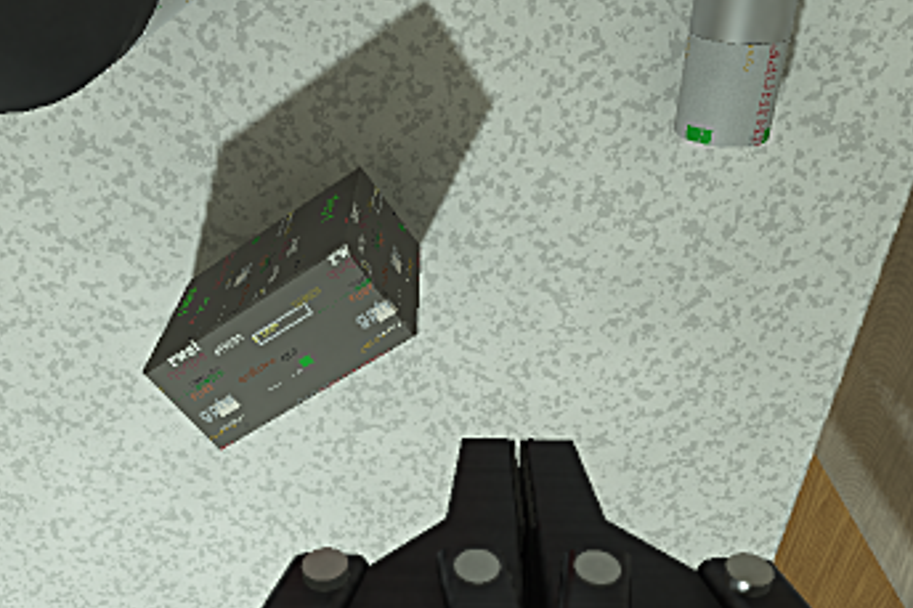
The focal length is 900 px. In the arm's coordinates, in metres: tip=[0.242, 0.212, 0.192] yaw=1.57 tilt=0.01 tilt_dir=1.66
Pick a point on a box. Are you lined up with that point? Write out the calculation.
Box: at (290, 311)
Where the gripper would land: (471, 122)
Error right in the picture ≈ -0.048 m
Error up in the picture ≈ -0.033 m
Picture right, in the arm's axes = (cos(yaw), sin(yaw)) = (cos(1.57), sin(1.57)) = (0.001, 1.000)
Picture up, in the arm's axes = (-sin(yaw), cos(yaw)) = (-1.000, 0.001)
Move = error right × picture right + error up × picture up = -0.048 × (0.001, 1.000) + (-0.033) × (-1.000, 0.001) = (0.033, -0.048) m
Target = tip + move = (0.242, 0.212) + (0.033, -0.048) = (0.275, 0.164) m
Length of the move = √(0.033² + (-0.048)²) = 0.058 m
Lined up (within 0.02 m)? 0.058 ≥ 0.02, so no
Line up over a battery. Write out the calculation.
Battery: at (739, 38)
Where the gripper would land: (471, 122)
Error right in the picture ≈ 0.066 m
Error up in the picture ≈ 0.031 m
Picture right, in the arm's axes = (cos(yaw), sin(yaw)) = (cos(1.57), sin(1.57)) = (0.001, 1.000)
Picture up, in the arm's axes = (-sin(yaw), cos(yaw)) = (-1.000, 0.001)
Move = error right × picture right + error up × picture up = 0.066 × (0.001, 1.000) + 0.031 × (-1.000, 0.001) = (-0.031, 0.066) m
Target = tip + move = (0.242, 0.212) + (-0.031, 0.066) = (0.211, 0.278) m
Length of the move = √((-0.031)² + 0.066²) = 0.073 m
Lined up to begin with (within 0.02 m)? 0.073 ≥ 0.02, so no
